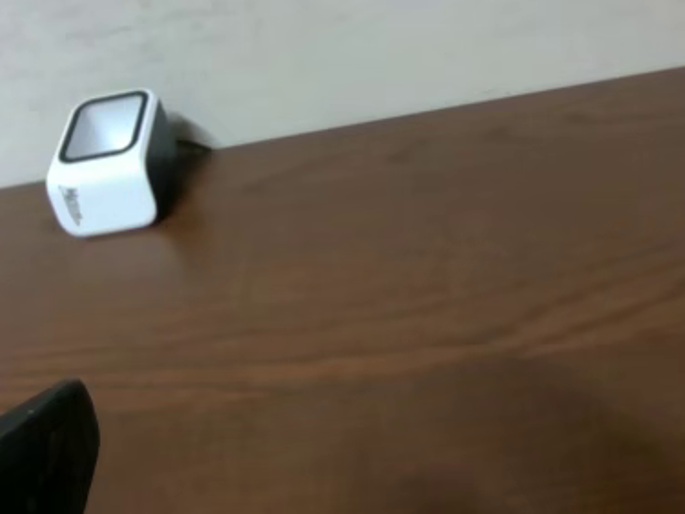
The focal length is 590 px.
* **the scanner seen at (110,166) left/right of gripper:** Left.
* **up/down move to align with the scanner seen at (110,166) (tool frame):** Down: 10.0 cm.
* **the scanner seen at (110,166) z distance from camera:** 47.8 cm.
